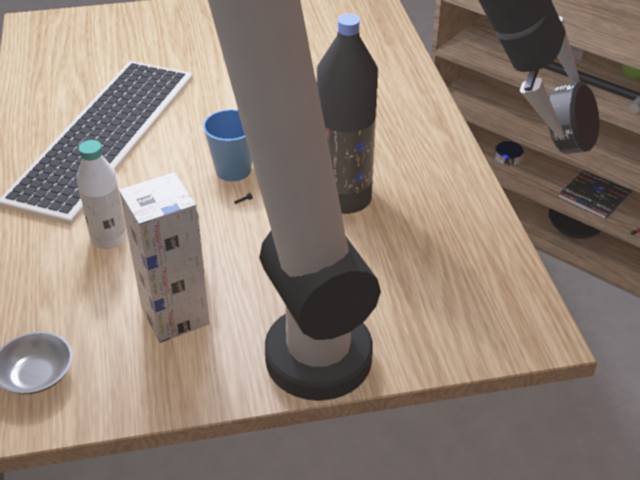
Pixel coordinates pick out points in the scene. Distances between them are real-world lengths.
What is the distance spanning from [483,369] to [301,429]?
1.133 m

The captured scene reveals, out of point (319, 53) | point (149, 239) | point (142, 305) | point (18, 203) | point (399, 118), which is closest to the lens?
point (149, 239)

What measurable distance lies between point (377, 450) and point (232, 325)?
106.9 cm

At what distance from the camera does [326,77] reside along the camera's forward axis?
4.184 ft

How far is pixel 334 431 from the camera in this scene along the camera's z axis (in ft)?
7.400

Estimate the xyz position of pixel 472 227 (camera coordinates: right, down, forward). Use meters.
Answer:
(0.232, -0.019, 1.402)

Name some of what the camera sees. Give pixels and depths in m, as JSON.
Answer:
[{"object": "cup", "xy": [228, 151], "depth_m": 1.430}, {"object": "can", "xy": [575, 117], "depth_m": 1.087}]

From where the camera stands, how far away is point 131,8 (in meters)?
1.901

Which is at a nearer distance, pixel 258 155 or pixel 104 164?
pixel 258 155

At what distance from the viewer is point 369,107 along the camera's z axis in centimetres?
130.7

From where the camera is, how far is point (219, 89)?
5.511 ft

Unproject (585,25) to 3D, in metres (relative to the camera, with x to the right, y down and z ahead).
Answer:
(0.674, -0.544, 2.335)

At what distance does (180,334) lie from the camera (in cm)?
123.8

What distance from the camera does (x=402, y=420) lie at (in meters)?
2.280

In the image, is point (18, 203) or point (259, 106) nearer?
point (259, 106)

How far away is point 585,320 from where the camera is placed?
99.53 inches

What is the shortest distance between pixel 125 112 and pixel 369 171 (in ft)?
1.557

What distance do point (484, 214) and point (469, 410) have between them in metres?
1.002
